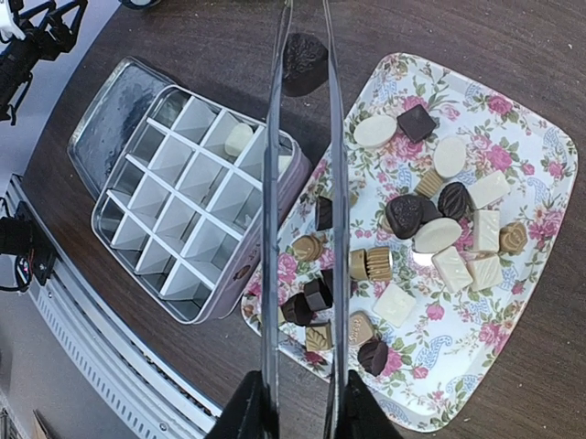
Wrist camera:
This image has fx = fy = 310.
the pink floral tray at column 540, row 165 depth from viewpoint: 222 millimetres
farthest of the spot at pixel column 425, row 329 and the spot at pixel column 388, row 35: the spot at pixel column 388, row 35
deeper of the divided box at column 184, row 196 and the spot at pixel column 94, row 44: the spot at pixel column 94, row 44
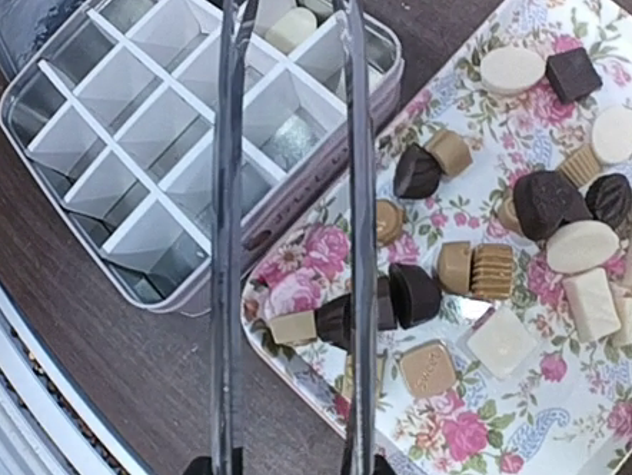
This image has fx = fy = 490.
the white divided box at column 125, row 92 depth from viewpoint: 277 millimetres
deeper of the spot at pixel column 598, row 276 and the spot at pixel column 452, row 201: the spot at pixel column 452, row 201
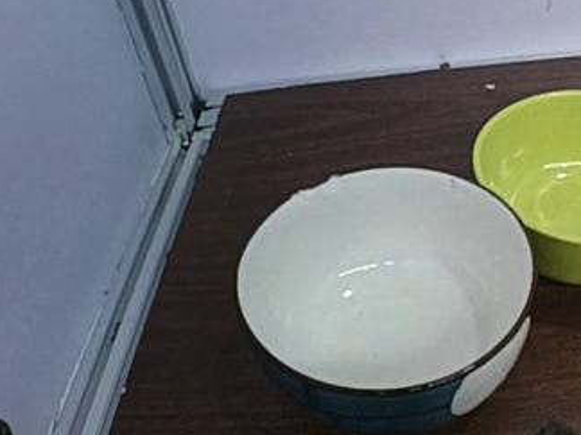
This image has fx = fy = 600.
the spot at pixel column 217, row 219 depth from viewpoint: 360 millimetres
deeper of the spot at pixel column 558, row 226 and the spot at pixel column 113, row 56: the spot at pixel column 113, row 56
